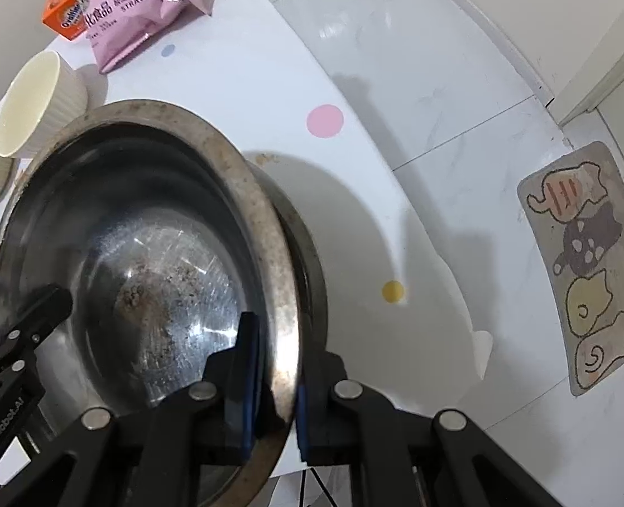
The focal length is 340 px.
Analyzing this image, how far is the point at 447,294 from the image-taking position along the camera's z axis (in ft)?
0.643

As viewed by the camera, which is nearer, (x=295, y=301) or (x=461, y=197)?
(x=295, y=301)

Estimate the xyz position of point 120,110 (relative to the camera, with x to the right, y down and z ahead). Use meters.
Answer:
(-0.075, -0.057, 0.112)

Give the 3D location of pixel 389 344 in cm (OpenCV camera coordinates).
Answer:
(4.8, 5.5, 20.0)

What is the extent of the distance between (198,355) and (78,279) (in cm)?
8.9

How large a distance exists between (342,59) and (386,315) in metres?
0.995

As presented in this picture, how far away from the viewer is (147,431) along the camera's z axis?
0.066 m

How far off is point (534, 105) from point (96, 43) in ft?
3.645

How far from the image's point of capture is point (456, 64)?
2.900ft

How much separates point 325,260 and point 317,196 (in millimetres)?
40

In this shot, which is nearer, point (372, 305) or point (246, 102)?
point (372, 305)

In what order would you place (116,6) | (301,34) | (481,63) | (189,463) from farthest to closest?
(301,34) > (481,63) > (116,6) > (189,463)

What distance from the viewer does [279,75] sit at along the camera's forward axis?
224mm

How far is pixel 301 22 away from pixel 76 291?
1174 millimetres

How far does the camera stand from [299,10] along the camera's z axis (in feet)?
3.284

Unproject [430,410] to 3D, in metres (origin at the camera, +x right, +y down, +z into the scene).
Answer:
(0.076, 0.098, 0.191)

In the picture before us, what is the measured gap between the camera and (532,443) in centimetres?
76.6

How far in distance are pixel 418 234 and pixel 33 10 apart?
38.59 inches

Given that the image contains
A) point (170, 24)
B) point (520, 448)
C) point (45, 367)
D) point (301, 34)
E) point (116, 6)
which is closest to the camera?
point (45, 367)

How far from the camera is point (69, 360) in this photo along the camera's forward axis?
157 millimetres

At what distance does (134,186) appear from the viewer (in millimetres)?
148

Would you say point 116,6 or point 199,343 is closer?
point 199,343

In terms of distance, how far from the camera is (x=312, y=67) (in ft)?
0.721
